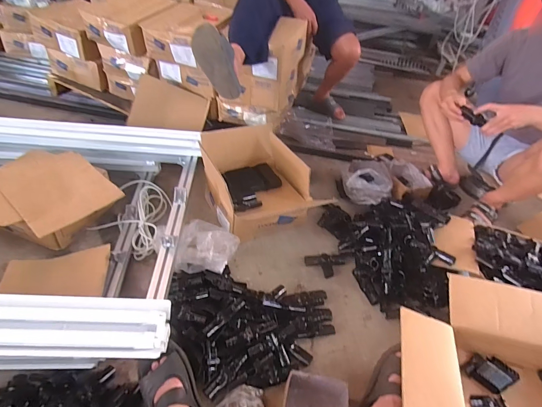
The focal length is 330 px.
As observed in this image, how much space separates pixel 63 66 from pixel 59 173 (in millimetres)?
815

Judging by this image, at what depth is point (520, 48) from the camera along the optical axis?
124.2cm

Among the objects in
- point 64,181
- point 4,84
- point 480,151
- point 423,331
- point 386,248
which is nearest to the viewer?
point 423,331

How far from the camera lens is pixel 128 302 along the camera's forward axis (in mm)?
711

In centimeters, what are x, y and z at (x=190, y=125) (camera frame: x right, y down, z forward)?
(-37.0, -35.9, 151.1)

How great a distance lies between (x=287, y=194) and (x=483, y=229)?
0.674 meters

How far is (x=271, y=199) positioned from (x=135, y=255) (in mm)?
497

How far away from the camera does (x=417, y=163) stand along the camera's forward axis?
1666 mm

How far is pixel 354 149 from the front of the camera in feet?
5.608

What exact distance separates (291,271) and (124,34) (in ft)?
4.041

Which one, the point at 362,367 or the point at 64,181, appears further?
the point at 64,181

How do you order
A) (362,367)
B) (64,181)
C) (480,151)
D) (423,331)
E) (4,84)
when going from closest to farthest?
(423,331)
(362,367)
(64,181)
(480,151)
(4,84)

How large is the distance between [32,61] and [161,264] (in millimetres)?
2014

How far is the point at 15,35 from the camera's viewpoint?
2.100 m

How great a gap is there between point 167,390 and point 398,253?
738mm

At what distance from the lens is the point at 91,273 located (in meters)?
0.929

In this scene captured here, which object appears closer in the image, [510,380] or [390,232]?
[510,380]

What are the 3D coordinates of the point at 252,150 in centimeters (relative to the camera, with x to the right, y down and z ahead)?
(-7.4, -21.6, 133.1)

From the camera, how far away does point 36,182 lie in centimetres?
113.1

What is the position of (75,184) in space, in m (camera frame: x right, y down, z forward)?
(-0.699, -0.069, 1.180)

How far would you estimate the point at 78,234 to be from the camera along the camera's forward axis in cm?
108.5

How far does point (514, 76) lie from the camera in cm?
129.1
